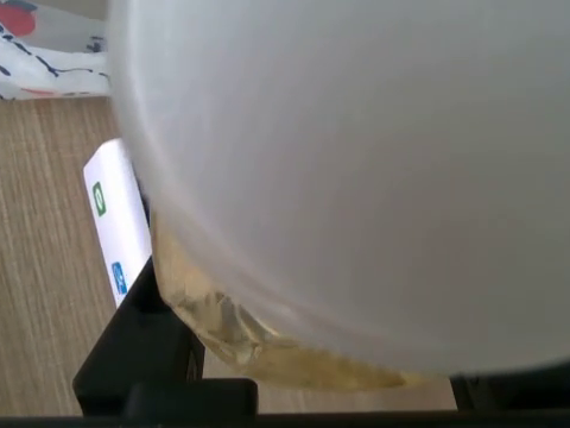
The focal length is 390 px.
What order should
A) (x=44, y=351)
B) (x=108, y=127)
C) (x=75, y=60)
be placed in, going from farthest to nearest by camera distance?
(x=108, y=127)
(x=44, y=351)
(x=75, y=60)

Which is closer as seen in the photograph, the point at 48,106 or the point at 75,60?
the point at 75,60

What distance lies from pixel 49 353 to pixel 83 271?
4.3 cm

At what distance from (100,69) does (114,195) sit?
5.8 centimetres

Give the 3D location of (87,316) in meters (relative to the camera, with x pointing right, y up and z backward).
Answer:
(-0.106, -0.055, -0.206)

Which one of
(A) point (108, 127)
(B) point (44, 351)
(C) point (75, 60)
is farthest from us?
(A) point (108, 127)

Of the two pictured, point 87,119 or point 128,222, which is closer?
point 128,222

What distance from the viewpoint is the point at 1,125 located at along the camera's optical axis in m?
0.204

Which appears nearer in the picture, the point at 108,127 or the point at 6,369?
the point at 6,369

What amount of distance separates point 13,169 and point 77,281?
6.8 centimetres

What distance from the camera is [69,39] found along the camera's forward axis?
0.743ft

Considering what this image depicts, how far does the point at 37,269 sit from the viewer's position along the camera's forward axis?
0.198 metres

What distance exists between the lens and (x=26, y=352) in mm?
188

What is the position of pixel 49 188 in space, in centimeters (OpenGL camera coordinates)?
(-12.9, 1.4, -21.0)

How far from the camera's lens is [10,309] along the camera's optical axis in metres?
0.189

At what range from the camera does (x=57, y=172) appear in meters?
0.214

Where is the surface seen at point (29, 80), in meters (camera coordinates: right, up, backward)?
(-0.111, 0.058, -0.167)

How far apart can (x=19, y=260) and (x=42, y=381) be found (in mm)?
61

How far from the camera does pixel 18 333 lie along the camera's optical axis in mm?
188

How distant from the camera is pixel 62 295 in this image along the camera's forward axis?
0.202 meters

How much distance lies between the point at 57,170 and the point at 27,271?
0.057 metres

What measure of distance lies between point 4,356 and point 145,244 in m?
0.089

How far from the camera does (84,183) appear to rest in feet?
0.721
